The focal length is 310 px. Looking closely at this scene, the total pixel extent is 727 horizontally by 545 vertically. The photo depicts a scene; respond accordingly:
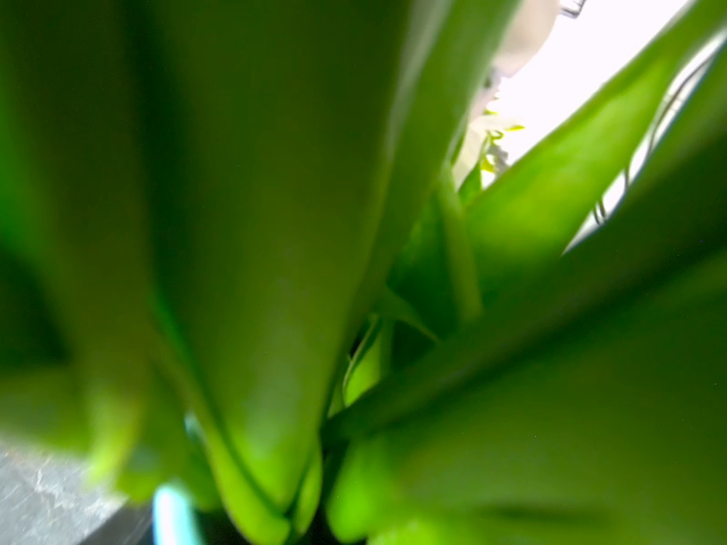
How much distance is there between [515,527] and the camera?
59 mm

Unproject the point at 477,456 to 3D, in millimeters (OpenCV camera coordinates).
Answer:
(20, 30, 55)

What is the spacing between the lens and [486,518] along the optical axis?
57 mm

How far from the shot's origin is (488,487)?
2.18 inches

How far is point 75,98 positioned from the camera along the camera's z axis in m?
0.038

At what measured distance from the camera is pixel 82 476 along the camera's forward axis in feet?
0.739

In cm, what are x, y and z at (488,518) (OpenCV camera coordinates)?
(2.3, 4.2, 5.7)

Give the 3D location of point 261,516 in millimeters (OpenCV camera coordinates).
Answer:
(-19, 43, 58)

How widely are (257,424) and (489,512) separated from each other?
0.045 metres

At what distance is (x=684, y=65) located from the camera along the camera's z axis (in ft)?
0.223

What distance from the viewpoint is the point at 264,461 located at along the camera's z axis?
0.058m

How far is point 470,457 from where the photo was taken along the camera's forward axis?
55 mm

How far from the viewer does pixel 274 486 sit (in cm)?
5.9
